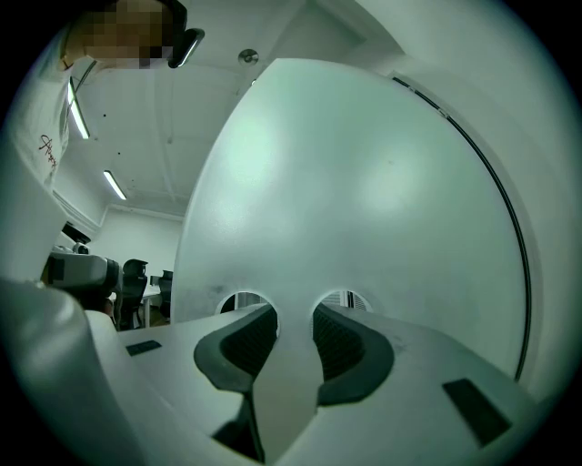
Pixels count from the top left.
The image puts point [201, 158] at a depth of 2.60 m.
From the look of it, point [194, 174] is 2.97 m from the camera.
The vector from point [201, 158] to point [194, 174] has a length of 0.62 m.
